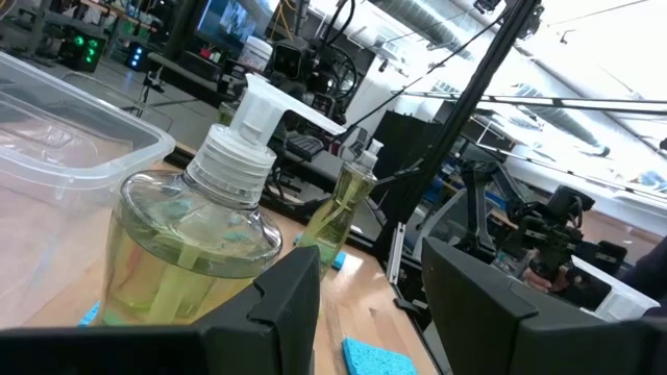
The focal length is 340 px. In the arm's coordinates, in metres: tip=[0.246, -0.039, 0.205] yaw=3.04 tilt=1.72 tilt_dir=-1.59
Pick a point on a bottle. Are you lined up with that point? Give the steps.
Bottle: pixel (327, 228)
Going straight down, the gripper lands: below the image
Gap right in the image: about 0.034 m
Gap up in the image: about 0.425 m
Image right, in the arm's axes = (cos(yaw), sin(yaw)) = (cos(3.04), sin(3.04)) = (-0.995, 0.101)
Image up, in the arm's axes = (-sin(yaw), cos(yaw)) = (-0.101, -0.995)
Move = gap right * image right + gap up * image up = 0.034 * (-0.995, 0.101) + 0.425 * (-0.101, -0.995) = (-0.077, -0.419) m
Target = tip + move = (0.246, -0.039) + (-0.077, -0.419) = (0.169, -0.458) m
Distance to move = sqrt((-0.077)^2 + (-0.419)^2) = 0.426 m
Lined up (within 0.02 m)? 0.426 >= 0.02, so no
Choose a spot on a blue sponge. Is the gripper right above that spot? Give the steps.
Blue sponge: pixel (369, 359)
Going straight down, the gripper lands: below the image
Gap right in the image: about 0.138 m
Gap up in the image: about 0.260 m
Image right, in the arm's axes = (cos(yaw), sin(yaw)) = (cos(3.04), sin(3.04)) = (-0.995, 0.101)
Image up, in the arm's axes = (-sin(yaw), cos(yaw)) = (-0.101, -0.995)
Move = gap right * image right + gap up * image up = 0.138 * (-0.995, 0.101) + 0.260 * (-0.101, -0.995) = (-0.164, -0.245) m
Target = tip + move = (0.246, -0.039) + (-0.164, -0.245) = (0.082, -0.284) m
Distance to move = sqrt((-0.164)^2 + (-0.245)^2) = 0.295 m
Lined up (within 0.02 m)? 0.295 >= 0.02, so no
